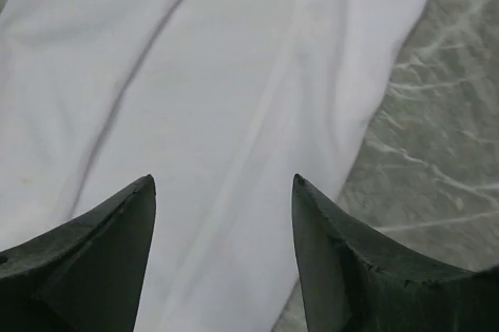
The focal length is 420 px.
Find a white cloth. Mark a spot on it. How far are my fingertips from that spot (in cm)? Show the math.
Where the fingertips would meet: pixel (221, 186), depth ~ 14.9 cm
White cloth: pixel (141, 58), depth ~ 28.8 cm
Forward = object depth - fingertip depth = 28.8 - 14.9 = 13.9 cm
Right of the fingertips ~ -6.0 cm
Down from the fingertips ~ -7.2 cm
Distance = sqrt(forward**2 + right**2 + down**2) = sqrt(13.9**2 + (-6.0)**2 + (-7.2)**2) = 16.8 cm
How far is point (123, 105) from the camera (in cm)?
29.4
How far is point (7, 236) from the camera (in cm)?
31.3
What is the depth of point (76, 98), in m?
0.295
